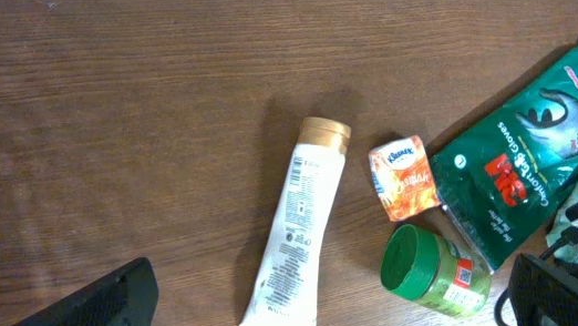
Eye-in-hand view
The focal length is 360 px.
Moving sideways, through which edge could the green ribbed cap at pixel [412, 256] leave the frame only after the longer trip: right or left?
left
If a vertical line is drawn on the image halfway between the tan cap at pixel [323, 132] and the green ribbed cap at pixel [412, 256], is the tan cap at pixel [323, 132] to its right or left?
left
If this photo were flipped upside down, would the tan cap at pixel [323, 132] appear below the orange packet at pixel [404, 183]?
yes
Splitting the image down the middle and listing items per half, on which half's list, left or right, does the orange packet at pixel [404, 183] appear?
right
